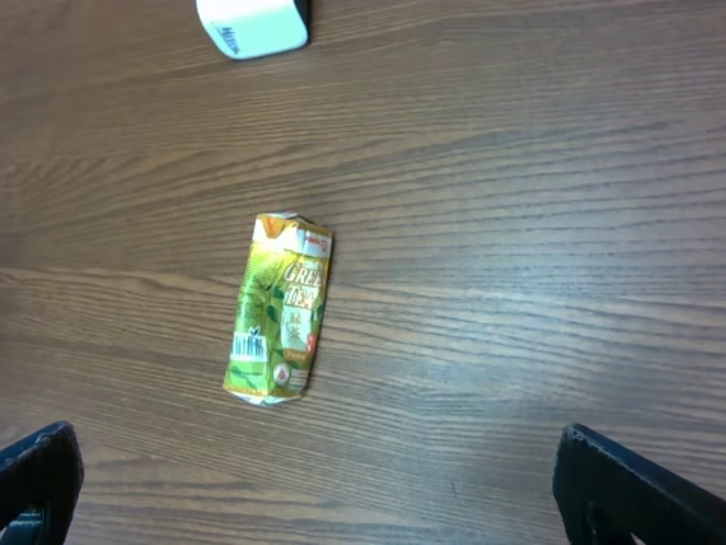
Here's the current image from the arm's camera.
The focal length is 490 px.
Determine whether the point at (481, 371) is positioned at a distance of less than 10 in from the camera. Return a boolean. False
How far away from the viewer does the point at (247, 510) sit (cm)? ~38.0 cm.
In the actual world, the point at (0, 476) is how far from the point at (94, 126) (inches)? ~21.0 in.
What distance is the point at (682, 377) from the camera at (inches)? ~12.5 in.
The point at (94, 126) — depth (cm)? ~50.6 cm.
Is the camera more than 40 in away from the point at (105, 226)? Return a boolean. False
